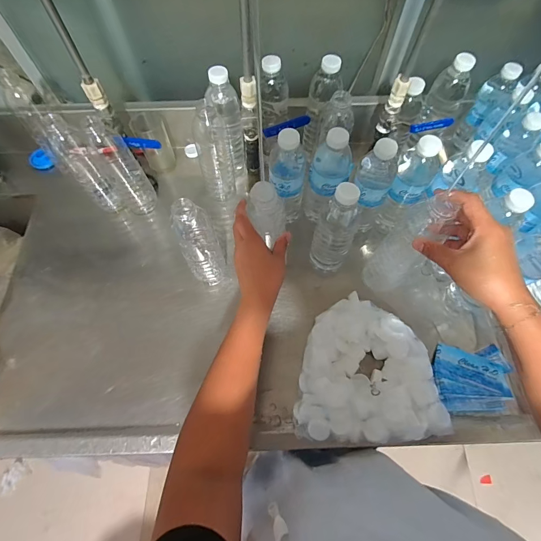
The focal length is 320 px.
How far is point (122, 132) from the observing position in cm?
60.4

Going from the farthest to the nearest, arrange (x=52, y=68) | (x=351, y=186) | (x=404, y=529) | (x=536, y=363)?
(x=52, y=68)
(x=351, y=186)
(x=536, y=363)
(x=404, y=529)

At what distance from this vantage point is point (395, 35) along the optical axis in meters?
0.570

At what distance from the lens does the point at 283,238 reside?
0.480m

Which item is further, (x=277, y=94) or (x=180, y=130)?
(x=180, y=130)

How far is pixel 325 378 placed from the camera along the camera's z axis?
47.2cm

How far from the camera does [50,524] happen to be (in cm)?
115.6

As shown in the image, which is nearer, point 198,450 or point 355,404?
point 198,450

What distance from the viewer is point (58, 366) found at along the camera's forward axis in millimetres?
549

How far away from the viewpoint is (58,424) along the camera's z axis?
501 millimetres

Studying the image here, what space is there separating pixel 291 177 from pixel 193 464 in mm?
408

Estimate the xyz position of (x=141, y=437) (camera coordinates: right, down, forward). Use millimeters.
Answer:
(-196, 255, 495)

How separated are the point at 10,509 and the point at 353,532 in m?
1.545

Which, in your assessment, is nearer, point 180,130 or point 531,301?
point 531,301

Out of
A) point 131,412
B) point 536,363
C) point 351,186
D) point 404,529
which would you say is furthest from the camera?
point 131,412

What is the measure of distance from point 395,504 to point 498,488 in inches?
51.09

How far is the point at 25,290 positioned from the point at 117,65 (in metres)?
0.493

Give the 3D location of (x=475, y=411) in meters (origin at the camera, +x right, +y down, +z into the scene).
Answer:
(0.313, 0.216, 0.496)

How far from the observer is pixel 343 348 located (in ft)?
1.692

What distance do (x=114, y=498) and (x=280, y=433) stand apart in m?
1.100

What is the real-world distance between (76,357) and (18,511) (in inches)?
44.56

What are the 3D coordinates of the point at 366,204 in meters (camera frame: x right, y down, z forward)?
(0.160, -0.109, 0.539)

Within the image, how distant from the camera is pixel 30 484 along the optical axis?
120.6cm
